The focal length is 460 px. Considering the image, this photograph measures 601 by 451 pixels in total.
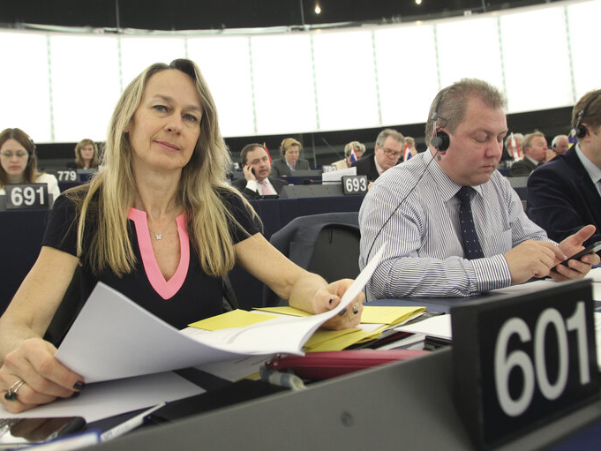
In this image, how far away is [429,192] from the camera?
1457 mm

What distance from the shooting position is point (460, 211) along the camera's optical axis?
4.80ft

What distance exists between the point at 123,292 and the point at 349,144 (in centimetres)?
742

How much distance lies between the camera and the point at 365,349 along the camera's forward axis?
568 millimetres

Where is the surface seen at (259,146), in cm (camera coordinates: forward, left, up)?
(480, 42, 83)

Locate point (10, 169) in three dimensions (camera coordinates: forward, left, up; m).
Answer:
(3.64, 2.30, 0.45)

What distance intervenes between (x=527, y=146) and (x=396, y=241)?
546cm

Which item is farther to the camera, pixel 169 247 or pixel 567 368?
pixel 169 247

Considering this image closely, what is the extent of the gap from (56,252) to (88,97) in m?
8.10

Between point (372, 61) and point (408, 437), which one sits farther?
point (372, 61)

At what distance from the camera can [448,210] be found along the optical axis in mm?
1460

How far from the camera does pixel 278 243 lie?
162 centimetres

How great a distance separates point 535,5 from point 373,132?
144 inches

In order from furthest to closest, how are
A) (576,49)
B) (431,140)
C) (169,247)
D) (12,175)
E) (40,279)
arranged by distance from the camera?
(576,49) → (12,175) → (431,140) → (169,247) → (40,279)

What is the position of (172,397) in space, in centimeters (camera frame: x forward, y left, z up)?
(51, 14, -19)

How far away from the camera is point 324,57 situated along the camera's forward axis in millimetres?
8977

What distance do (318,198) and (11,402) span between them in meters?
2.48

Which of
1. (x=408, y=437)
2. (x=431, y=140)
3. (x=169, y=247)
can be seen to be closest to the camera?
(x=408, y=437)

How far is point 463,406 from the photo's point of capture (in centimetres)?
37

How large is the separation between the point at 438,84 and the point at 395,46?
3.64ft

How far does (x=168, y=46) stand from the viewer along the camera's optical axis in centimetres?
862

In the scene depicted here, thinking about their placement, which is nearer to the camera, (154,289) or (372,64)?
(154,289)

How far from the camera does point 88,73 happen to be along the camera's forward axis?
8133 millimetres
